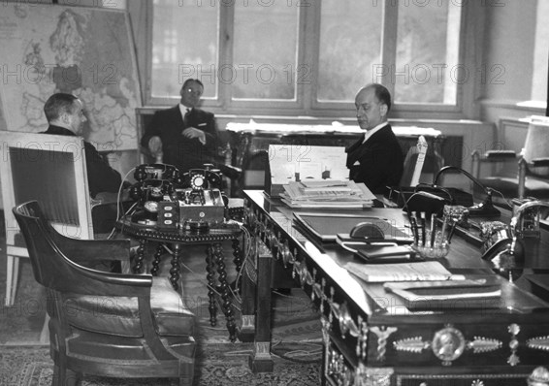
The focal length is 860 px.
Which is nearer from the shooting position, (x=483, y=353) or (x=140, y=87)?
(x=483, y=353)

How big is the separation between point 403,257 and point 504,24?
706 centimetres

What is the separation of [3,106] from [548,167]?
180 inches

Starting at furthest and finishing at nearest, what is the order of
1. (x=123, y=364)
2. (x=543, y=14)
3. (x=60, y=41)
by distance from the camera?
(x=543, y=14) → (x=60, y=41) → (x=123, y=364)

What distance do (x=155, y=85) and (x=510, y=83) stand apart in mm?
3757

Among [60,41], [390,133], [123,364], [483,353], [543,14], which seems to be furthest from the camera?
[543,14]

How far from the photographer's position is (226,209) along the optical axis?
4633 mm

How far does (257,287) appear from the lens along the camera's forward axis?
4209 mm

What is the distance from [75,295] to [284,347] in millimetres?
1561

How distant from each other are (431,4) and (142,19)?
3171 mm

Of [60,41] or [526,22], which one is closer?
[60,41]

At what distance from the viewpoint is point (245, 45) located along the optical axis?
9.00m

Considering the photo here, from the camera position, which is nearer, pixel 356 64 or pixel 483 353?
pixel 483 353

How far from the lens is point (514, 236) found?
287cm

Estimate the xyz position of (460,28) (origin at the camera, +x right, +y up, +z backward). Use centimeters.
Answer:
(205, 182, -947)

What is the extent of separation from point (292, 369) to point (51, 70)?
13.4 feet

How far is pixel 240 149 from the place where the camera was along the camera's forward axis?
25.7 feet

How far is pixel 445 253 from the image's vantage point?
9.28 ft

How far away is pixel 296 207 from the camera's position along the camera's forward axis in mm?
3872

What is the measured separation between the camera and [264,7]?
8.99m

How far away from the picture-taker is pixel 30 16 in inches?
280

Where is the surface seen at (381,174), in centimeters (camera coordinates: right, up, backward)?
(66, 12, -526)

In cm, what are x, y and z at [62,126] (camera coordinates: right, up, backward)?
(-134, 42, -543)
